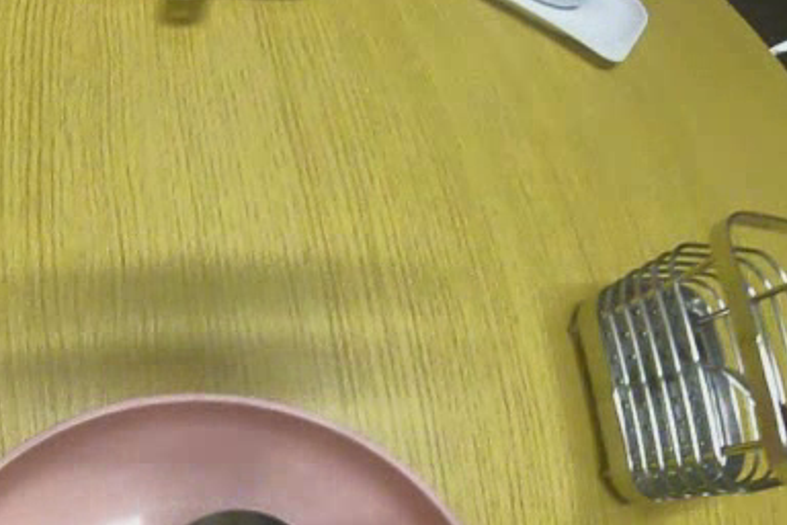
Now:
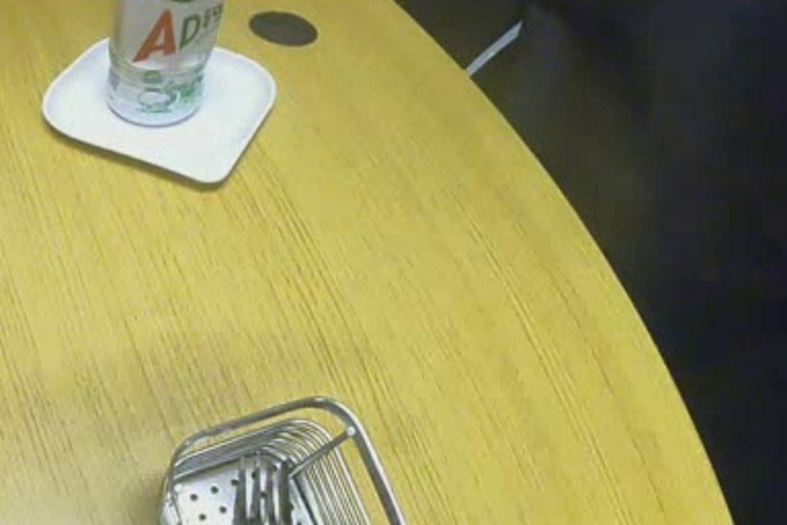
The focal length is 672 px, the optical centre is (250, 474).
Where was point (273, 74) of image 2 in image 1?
[640, 2]
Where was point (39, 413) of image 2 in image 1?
[460, 193]
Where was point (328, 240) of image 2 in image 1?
[702, 144]
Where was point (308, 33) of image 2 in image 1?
out of view
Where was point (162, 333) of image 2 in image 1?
[577, 164]
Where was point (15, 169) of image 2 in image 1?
out of view
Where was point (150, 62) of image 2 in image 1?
out of view
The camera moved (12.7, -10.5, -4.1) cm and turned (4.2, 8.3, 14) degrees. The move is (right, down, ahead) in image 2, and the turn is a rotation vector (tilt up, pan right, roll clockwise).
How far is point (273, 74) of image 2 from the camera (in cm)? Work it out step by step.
Same point in image 1: (640, 2)
Lens distortion: too large to triangulate
Estimated depth ~ 44.2 cm
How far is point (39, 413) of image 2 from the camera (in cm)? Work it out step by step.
Same point in image 1: (460, 193)
Lens distortion: too large to triangulate
Estimated depth ~ 33.3 cm
